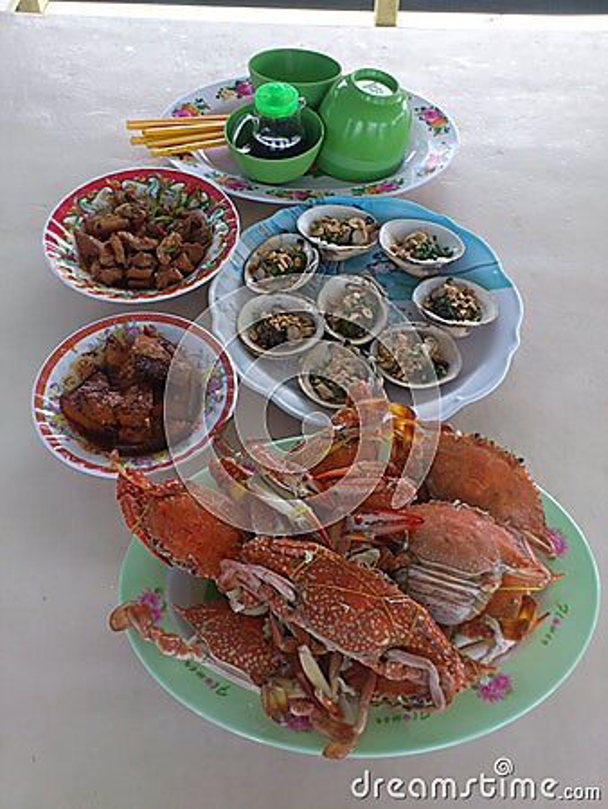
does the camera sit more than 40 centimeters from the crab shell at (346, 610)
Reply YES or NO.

YES.

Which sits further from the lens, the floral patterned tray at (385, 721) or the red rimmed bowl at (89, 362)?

The red rimmed bowl.

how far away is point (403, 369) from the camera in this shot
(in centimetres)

Roughly 101 centimeters.

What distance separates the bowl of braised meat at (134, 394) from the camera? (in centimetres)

Roughly 97 centimeters.

